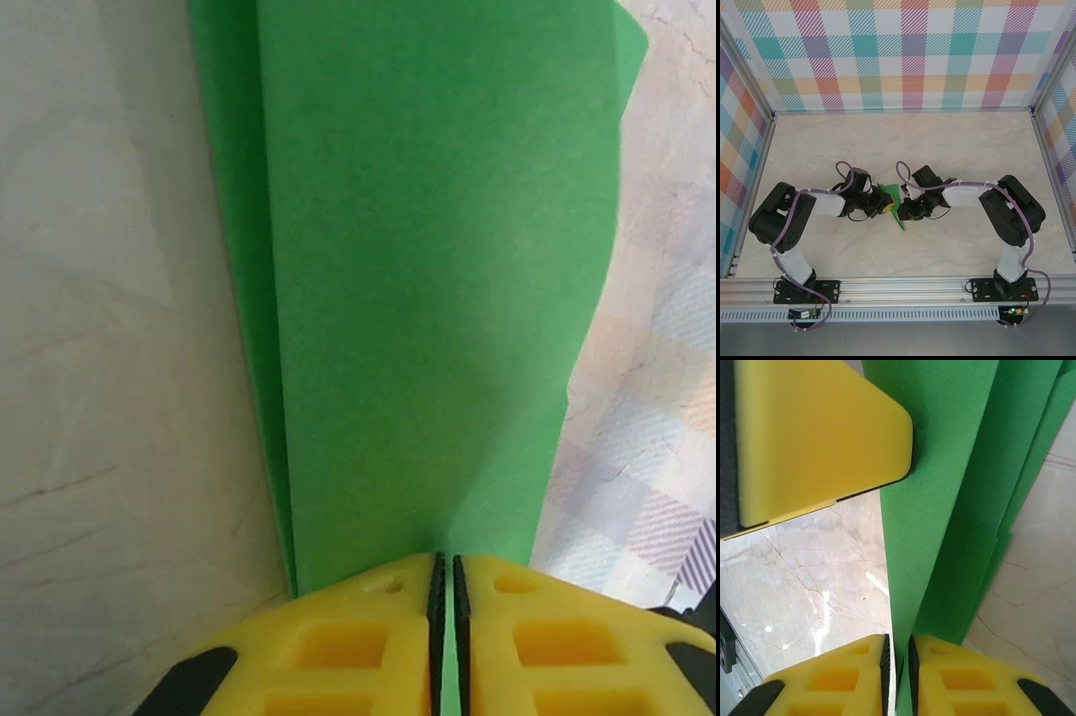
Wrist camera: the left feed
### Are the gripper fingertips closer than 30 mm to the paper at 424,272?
No

